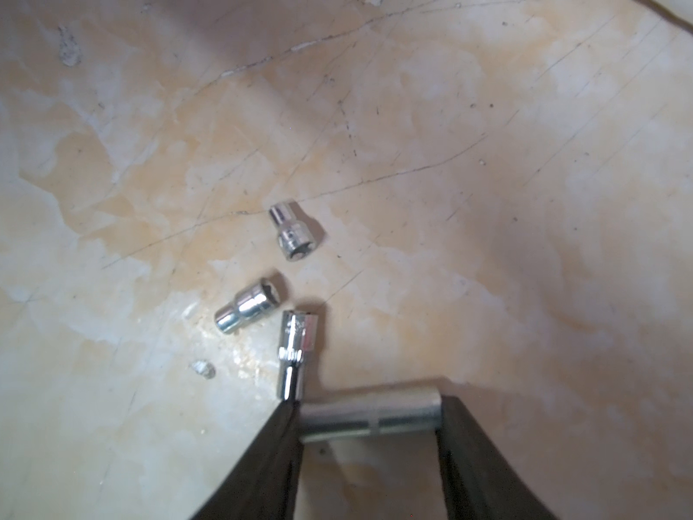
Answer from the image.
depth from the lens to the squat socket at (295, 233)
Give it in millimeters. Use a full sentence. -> Seen from the camera, the squat socket at (295, 233) lies at a depth of 98 millimeters.
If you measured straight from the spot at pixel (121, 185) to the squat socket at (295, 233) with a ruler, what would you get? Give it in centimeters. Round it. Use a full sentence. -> In the real scene, the spot at pixel (121, 185) and the squat socket at (295, 233) are separated by 7 centimeters, point to point.
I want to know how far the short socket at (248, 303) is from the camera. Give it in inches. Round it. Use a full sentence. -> In camera coordinates, the short socket at (248, 303) has a depth of 4 inches.
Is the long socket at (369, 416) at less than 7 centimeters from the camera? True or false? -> False
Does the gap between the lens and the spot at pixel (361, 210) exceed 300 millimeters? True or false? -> False
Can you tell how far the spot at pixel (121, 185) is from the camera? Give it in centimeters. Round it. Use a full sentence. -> The spot at pixel (121, 185) sits 11 centimeters from the camera.
